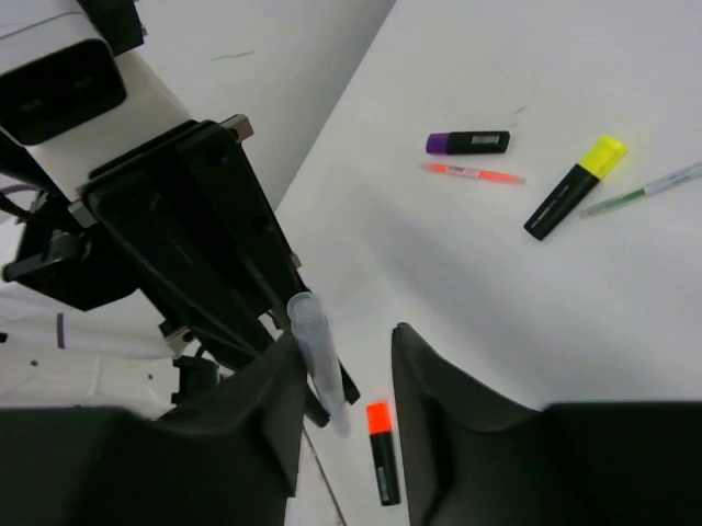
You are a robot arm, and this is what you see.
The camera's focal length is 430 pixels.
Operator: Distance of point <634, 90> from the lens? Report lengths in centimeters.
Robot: about 37.4 centimeters
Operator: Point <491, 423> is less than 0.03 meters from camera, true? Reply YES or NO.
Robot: NO
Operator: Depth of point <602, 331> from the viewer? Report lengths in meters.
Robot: about 0.347 meters
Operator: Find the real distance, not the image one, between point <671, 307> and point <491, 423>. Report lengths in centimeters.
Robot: about 32.9 centimeters
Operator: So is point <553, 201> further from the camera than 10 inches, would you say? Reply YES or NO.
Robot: YES
